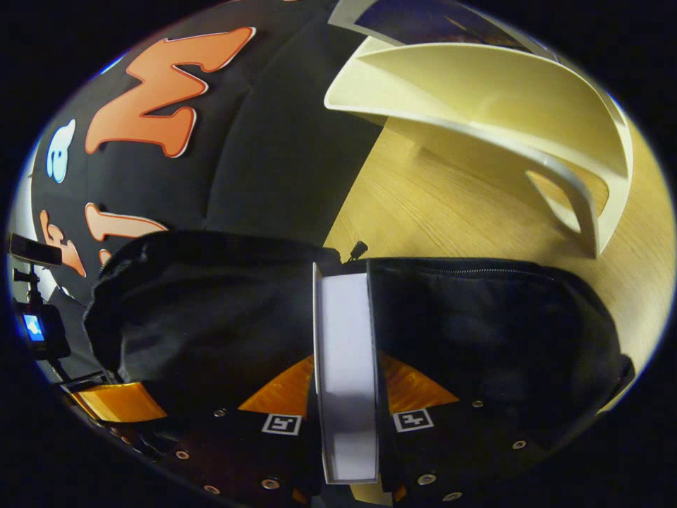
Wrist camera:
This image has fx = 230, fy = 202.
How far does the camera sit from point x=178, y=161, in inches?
12.6 inches
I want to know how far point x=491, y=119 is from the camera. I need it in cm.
18.1 centimetres
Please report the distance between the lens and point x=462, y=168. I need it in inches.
9.5 inches
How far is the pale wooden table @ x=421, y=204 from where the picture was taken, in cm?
30.7 centimetres
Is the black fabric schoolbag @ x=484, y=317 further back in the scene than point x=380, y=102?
no
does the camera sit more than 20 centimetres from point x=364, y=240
yes
